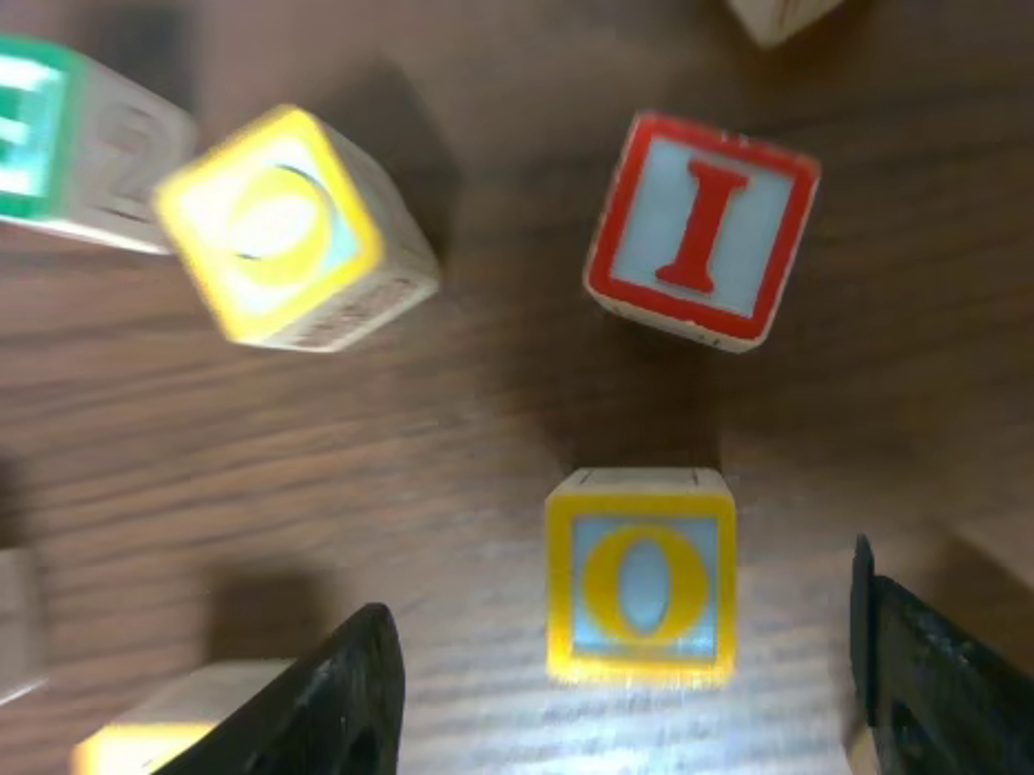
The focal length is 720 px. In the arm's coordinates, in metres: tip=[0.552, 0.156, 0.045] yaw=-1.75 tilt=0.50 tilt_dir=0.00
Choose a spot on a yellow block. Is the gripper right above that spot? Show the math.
Yellow block: pixel (643, 539)
Where the gripper would land: (617, 628)
Offset right in the picture ≈ 0.004 m
Offset up in the picture ≈ 0.014 m
Picture right, in the arm's axes = (cos(yaw), sin(yaw)) = (cos(-1.75), sin(-1.75)) = (-0.178, -0.984)
Picture up, in the arm's axes = (-sin(yaw), cos(yaw)) = (0.984, -0.178)
Move = offset right × picture right + offset up × picture up = 0.004 × (-0.178, -0.984) + 0.014 × (0.984, -0.178) = (0.013, -0.006) m
Goal = tip + move = (0.552, 0.156) + (0.013, -0.006) = (0.565, 0.150) m
Distance to move = √(0.013² + (-0.006)²) = 0.014 m
Lined up (within 0.02 m)? 0.014 < 0.02, so yes
